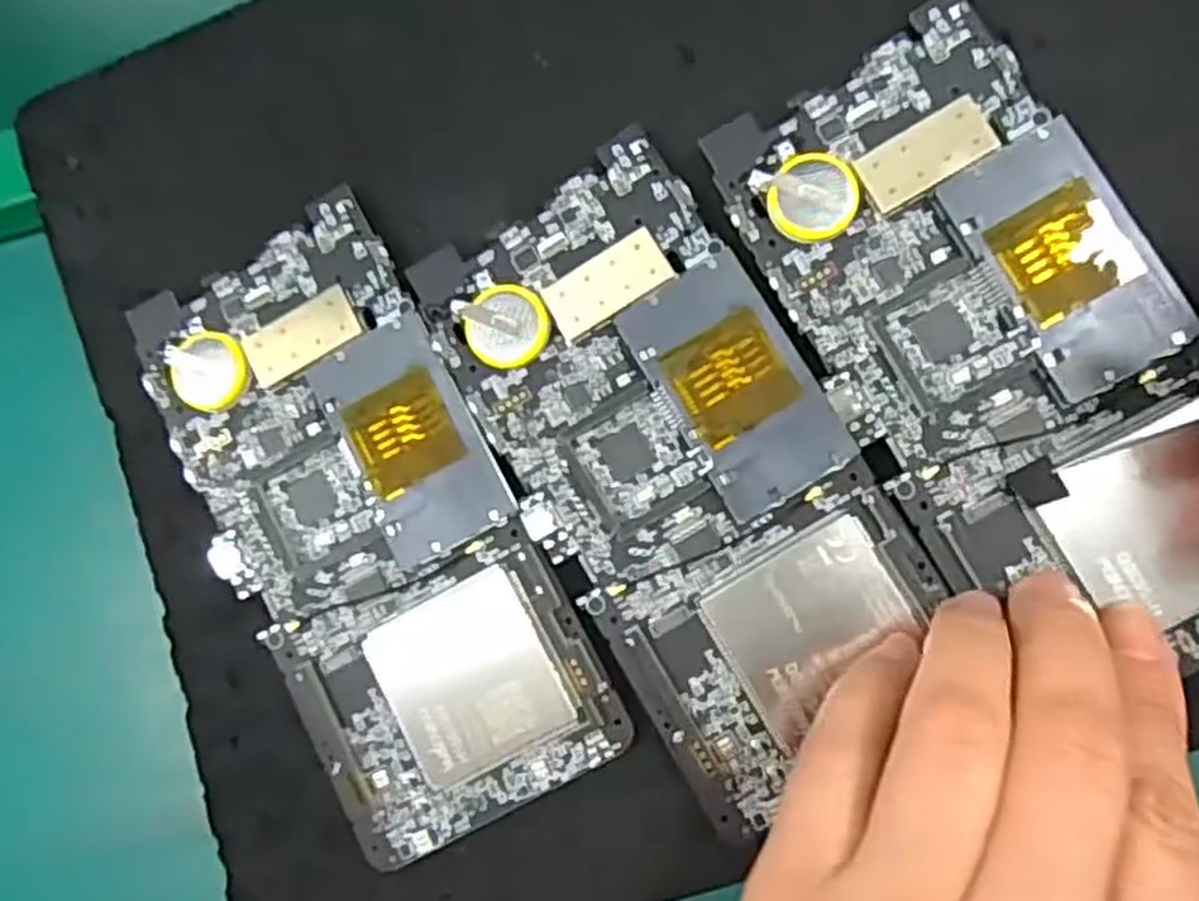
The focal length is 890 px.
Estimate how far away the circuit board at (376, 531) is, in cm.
21.9
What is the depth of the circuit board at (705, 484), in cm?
20.9
